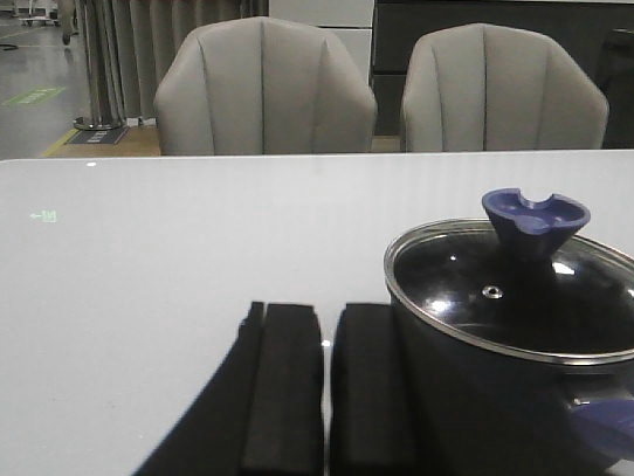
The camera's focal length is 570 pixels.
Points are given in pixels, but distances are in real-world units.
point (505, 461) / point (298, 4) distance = 274cm
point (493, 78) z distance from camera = 128cm
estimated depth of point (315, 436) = 8cm
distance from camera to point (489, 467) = 7cm
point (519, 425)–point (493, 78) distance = 131cm
